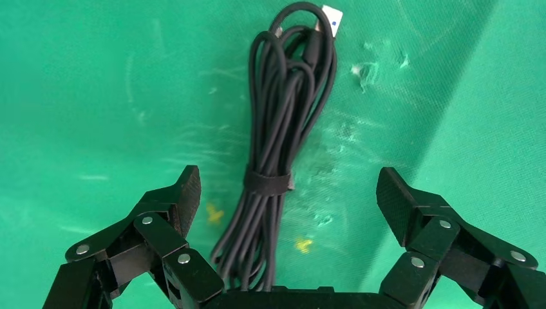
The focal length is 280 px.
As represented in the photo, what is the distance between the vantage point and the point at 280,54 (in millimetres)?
136

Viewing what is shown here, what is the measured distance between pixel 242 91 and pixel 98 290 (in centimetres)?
12.0

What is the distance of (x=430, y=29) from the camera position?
153 mm

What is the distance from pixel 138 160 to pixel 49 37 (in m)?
0.088

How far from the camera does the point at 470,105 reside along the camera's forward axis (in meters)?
0.161

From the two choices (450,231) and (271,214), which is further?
(271,214)

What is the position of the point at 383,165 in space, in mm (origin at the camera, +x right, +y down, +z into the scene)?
(68, 5, 174)

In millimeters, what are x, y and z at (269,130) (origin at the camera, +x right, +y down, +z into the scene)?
(-2, -14, 147)

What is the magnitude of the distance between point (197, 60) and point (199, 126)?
0.127ft

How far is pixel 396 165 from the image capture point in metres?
0.173

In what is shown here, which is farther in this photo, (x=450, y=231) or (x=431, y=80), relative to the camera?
(x=431, y=80)

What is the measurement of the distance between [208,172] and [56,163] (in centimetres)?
10.4

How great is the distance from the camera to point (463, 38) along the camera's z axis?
153 millimetres

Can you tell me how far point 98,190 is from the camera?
190 millimetres

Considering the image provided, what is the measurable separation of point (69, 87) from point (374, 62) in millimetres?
184

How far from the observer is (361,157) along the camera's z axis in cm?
17.3

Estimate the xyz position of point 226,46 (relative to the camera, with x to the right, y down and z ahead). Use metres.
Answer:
(-0.027, -0.064, 0.161)

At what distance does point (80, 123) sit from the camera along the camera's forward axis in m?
0.178

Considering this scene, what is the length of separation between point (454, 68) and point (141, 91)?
18.3 cm

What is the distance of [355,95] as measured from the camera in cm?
16.4
